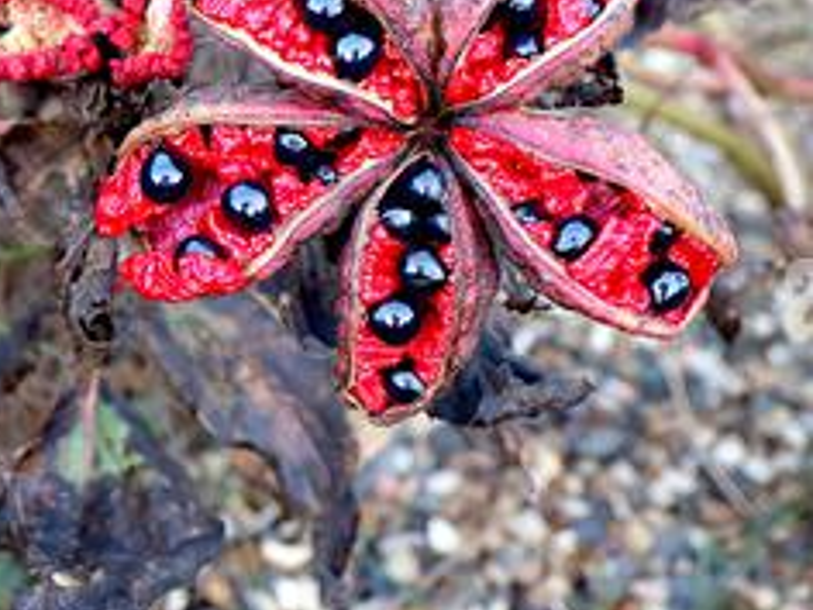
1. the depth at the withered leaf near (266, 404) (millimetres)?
433 mm
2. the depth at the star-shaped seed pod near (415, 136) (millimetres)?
377 mm
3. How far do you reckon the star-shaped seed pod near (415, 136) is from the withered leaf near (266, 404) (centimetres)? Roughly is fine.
7 cm
